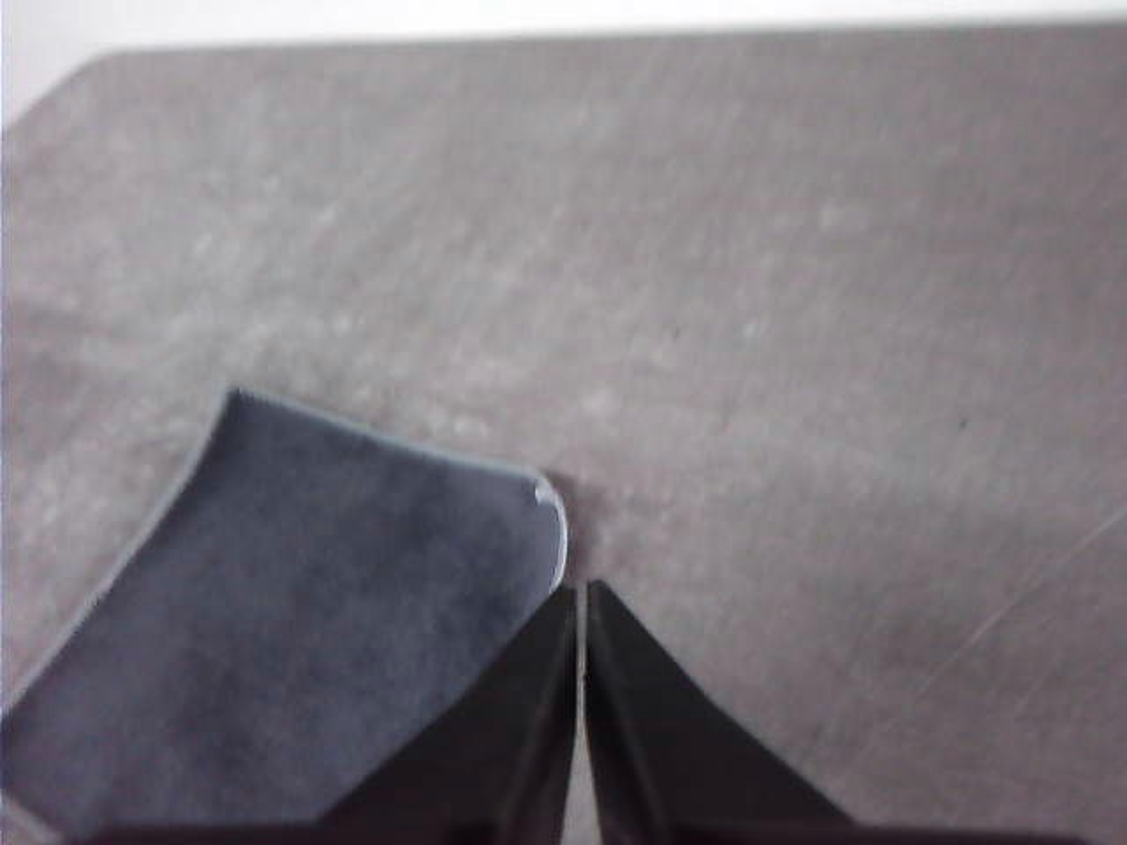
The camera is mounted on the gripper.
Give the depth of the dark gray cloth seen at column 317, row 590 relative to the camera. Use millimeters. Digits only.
384
